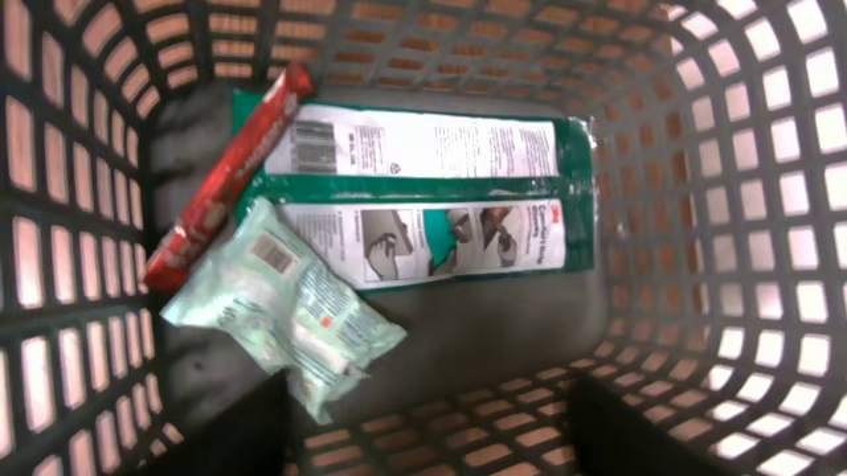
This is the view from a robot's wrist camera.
> Reading this photo right to left, which comes first, the green pack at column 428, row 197 or the package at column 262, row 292?
The green pack.
> Tallying items from right to left across the image, does the package get tallied before the green pack?
No.
> If held right in front of the wrist camera, which would block less of the view, the barcode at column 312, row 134 or the green pack?
The barcode.
> Which would take more wrapping paper to cover completely, the green pack or the barcode?
The green pack.
